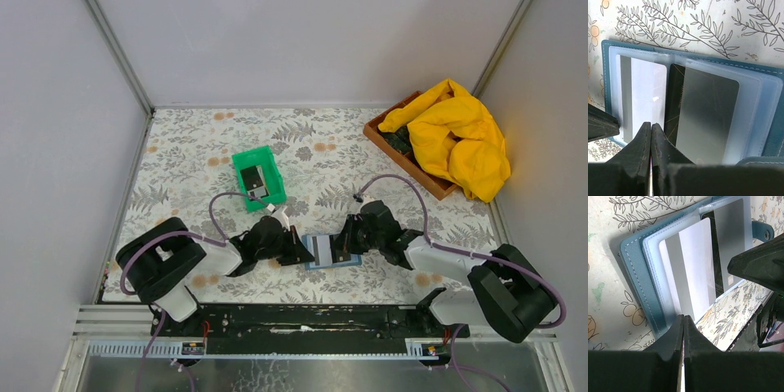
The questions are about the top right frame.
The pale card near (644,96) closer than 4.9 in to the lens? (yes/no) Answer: No.
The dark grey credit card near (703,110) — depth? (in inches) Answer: 5.6 in.
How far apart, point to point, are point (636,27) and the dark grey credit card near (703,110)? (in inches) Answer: 3.5 in.
